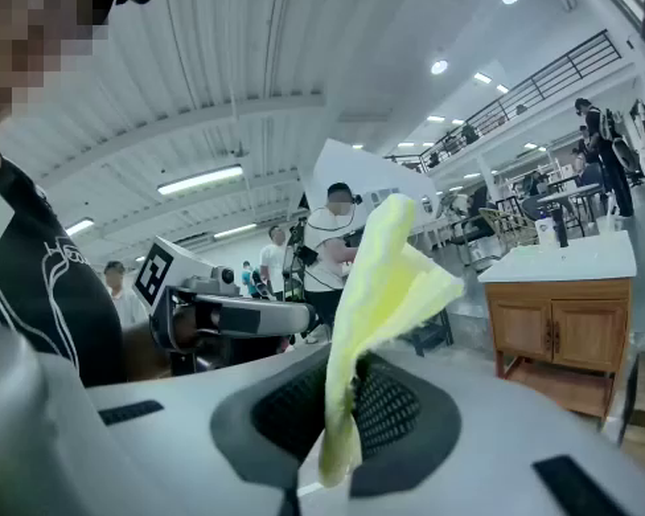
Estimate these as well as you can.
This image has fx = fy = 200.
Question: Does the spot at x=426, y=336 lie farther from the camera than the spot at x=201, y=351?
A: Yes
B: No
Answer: A

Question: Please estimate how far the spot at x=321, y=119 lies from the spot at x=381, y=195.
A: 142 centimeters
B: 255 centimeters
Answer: B

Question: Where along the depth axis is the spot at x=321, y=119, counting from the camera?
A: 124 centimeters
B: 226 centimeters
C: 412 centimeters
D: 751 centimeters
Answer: B

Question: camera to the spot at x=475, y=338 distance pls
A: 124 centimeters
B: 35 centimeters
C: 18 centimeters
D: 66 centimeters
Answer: A

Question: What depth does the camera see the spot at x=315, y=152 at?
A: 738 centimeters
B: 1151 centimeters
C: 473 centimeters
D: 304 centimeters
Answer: D

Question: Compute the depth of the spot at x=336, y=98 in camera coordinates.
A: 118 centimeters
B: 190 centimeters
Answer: B

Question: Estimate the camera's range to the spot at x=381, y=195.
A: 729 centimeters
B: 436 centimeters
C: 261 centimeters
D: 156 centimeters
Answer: B

